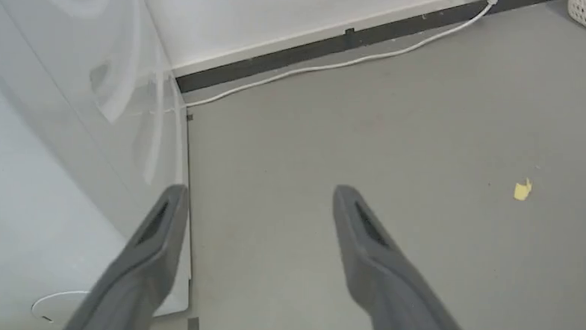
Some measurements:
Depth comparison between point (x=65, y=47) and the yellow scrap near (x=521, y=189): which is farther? the yellow scrap near (x=521, y=189)
